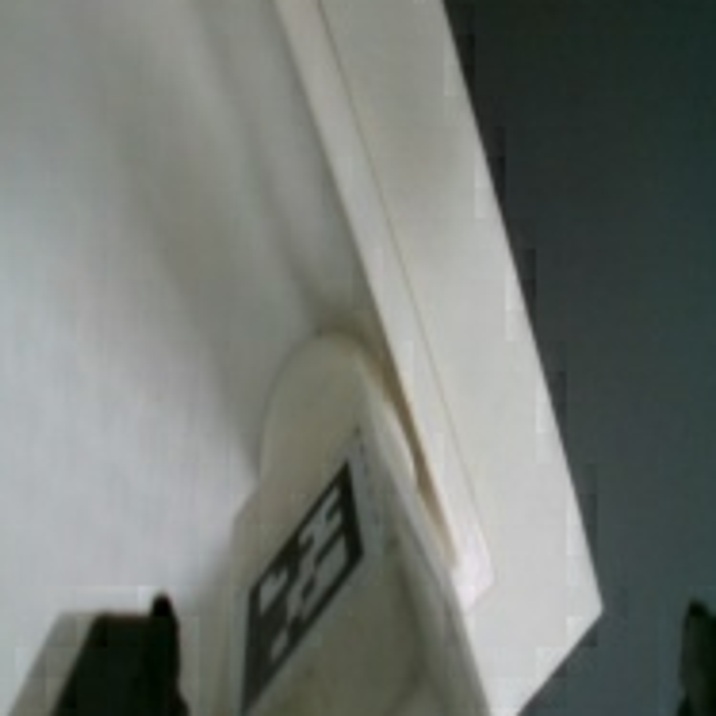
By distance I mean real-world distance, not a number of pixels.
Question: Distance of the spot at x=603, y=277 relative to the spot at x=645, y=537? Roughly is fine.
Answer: 5 cm

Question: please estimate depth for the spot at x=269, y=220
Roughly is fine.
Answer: 14 cm

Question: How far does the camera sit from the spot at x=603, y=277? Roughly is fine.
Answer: 16 cm

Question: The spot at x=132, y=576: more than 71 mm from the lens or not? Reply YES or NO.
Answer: YES

